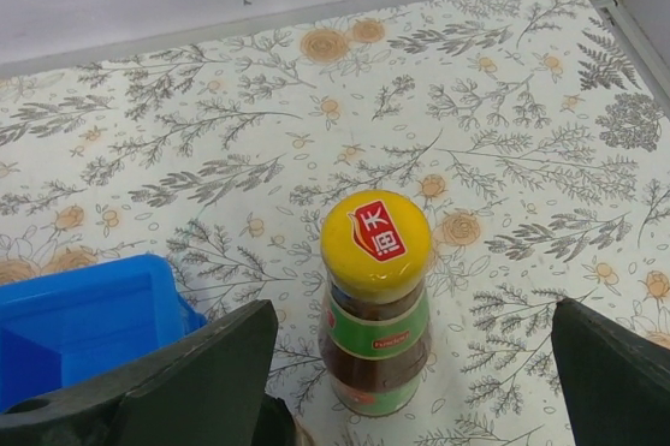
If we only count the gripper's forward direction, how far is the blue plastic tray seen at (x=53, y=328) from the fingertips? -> 6.2 cm
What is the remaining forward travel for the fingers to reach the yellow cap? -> 1.9 cm
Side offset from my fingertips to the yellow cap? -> left 1.0 cm
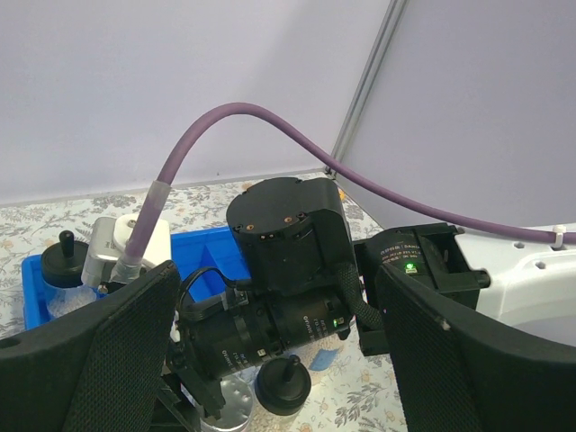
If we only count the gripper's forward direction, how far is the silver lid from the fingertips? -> 1.1 cm
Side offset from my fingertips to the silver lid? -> left 3.9 cm
